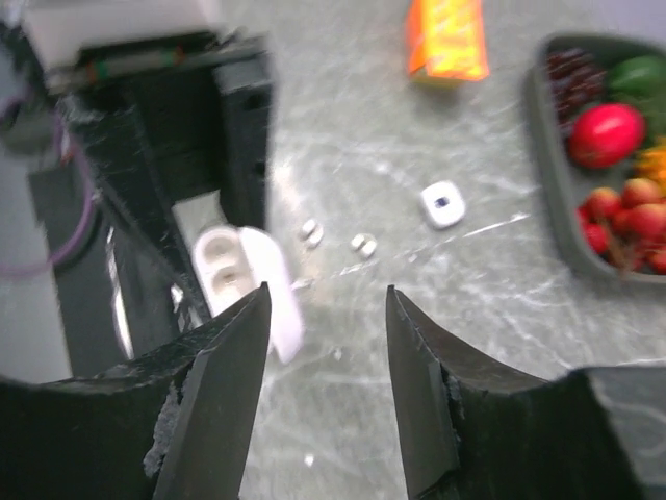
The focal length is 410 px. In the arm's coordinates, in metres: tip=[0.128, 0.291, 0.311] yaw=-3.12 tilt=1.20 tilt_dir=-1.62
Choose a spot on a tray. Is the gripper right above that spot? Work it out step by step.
Tray: at (565, 184)
Going straight down, the gripper lands at: (291, 355)
Error right in the image ~ 0.313 m
Error up in the image ~ 0.195 m
Image right, in the arm's axes = (cos(yaw), sin(yaw)) = (cos(-3.12), sin(-3.12)) = (-1.000, -0.022)
Image up, in the arm's axes = (-sin(yaw), cos(yaw)) = (0.022, -1.000)
Move = error right * image right + error up * image up = 0.313 * (-1.000, -0.022) + 0.195 * (0.022, -1.000) = (-0.309, -0.202) m
Target = tip + move = (0.128, 0.291) + (-0.309, -0.202) = (-0.181, 0.089) m
Distance to move = sqrt((-0.309)**2 + (-0.202)**2) = 0.369 m
Lined up (within 0.02 m)? 0.369 >= 0.02, so no
